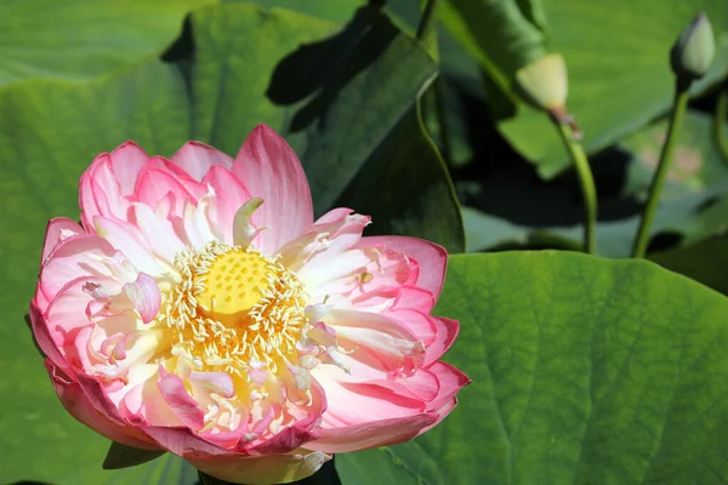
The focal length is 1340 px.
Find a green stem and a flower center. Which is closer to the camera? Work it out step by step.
Green stem: at (661, 170), depth ≈ 77.1 cm
Flower center: at (234, 309), depth ≈ 59.5 cm
Depths: 59.5 < 77.1
Answer: flower center
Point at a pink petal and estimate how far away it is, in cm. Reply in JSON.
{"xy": [274, 187], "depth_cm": 61.9}
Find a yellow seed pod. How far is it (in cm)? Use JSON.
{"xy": [544, 81], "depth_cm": 78.0}
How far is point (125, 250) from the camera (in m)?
0.590
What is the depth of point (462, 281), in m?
0.641
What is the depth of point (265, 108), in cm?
74.0
